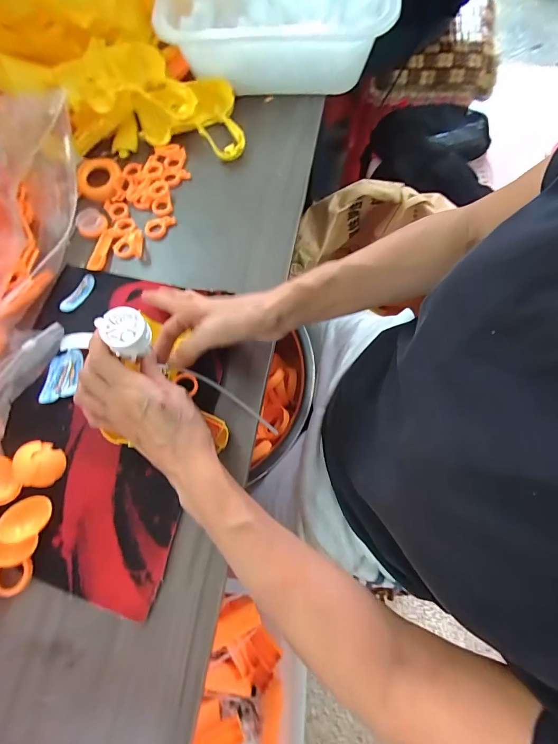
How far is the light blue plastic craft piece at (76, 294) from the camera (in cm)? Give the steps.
Edge pixels: (94, 276), (62, 312)
Actual size ≈ 5.7 cm
Size in the image = √((94 − 62)² + (312 − 276)²) = 48 px
Focal length ≈ 340 px
Depth = focal length × actual size ÷ size in the image = 340 × 5.7 ÷ 48 = 40.4 cm
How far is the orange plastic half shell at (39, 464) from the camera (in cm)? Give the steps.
Edge pixels: (11, 464), (66, 464)
Actual size ≈ 5.4 cm
Size in the image = 66 − 11 = 55 px
Depth = focal length × actual size ÷ size in the image = 340 × 5.4 ÷ 55 = 33.4 cm
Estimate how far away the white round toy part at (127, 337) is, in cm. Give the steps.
Edge pixels: (110, 309), (142, 358)
Actual size ≈ 4.9 cm
Size in the image = √((142 − 110)² + (358 − 309)²) = 59 px
Depth = focal length × actual size ÷ size in the image = 340 × 4.9 ÷ 59 = 28.2 cm
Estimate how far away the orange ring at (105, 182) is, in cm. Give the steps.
Edge pixels: (77, 179), (123, 179)
Actual size ≈ 6.1 cm
Size in the image = 123 − 77 = 46 px
Depth = focal length × actual size ÷ size in the image = 340 × 6.1 ÷ 46 = 45.1 cm
